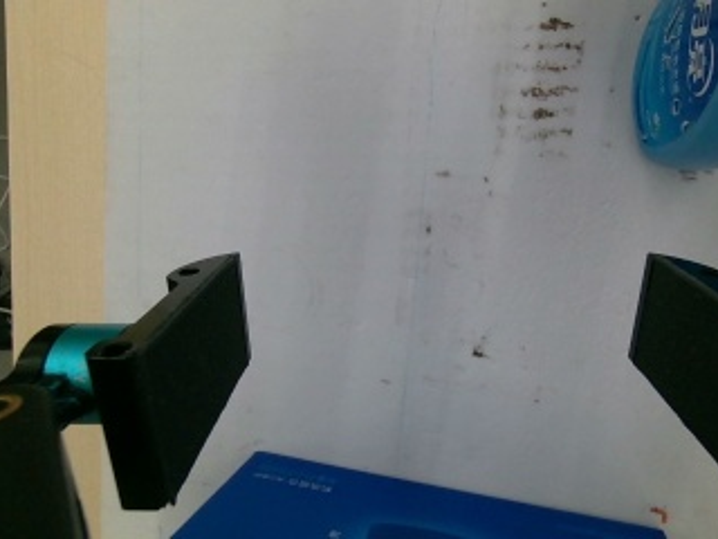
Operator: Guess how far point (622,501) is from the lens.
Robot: 26.3 cm
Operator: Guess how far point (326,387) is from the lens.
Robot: 30.0 cm
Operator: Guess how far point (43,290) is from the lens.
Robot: 36.7 cm
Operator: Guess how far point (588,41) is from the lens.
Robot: 24.1 cm
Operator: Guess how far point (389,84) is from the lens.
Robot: 26.9 cm
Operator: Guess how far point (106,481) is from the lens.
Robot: 35.0 cm
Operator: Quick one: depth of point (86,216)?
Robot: 35.2 cm
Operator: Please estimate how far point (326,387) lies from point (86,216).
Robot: 20.7 cm
